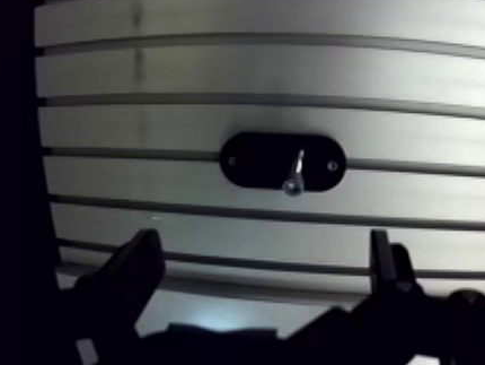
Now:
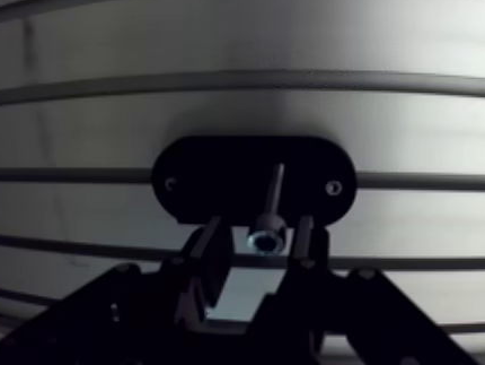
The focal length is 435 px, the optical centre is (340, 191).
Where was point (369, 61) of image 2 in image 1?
[355, 91]
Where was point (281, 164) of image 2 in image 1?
[302, 150]
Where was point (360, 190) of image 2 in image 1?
[348, 170]
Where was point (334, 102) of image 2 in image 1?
[335, 115]
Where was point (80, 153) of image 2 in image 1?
[169, 140]
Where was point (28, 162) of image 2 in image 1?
[127, 144]
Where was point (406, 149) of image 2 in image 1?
[379, 145]
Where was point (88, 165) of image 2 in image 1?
[174, 148]
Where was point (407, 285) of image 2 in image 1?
hidden
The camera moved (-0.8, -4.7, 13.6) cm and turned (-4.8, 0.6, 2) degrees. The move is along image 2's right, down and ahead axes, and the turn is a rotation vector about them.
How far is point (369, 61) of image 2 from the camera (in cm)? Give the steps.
Same point in image 1: (355, 91)
Lens distortion: small
With the camera's turn undone = (355, 91) rotated by (4.8, -0.6, -2) degrees = (347, 51)
Shift in x = 347 - 369 = -22 px
Pixels from centre = 347 - 340 = 7 px
Depth = (focal length · move right - pixels from centre · move ahead) / shift = (435 · (-0.8) - 7 · 13.6) / (-22) = (-348 - 95.2) / (-22) = -443.2 / (-22) = 20.1 cm
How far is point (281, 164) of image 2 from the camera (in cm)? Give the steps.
Same point in image 1: (302, 150)
Lens distortion: small
With the camera's turn undone = (302, 150) rotated by (4.8, -0.6, -2) degrees = (295, 114)
Shift in y = 114 - 164 = -50 px
Pixels from centre = 114 - 191 = -77 px
Depth = (focal length · move down - pixels from centre · move ahead) / shift = (435 · (-4.7) - (-77) · 13.6) / (-50) = (-2044.5 - (-1047.2)) / (-50) = -997.3 / (-50) = 19.9 cm
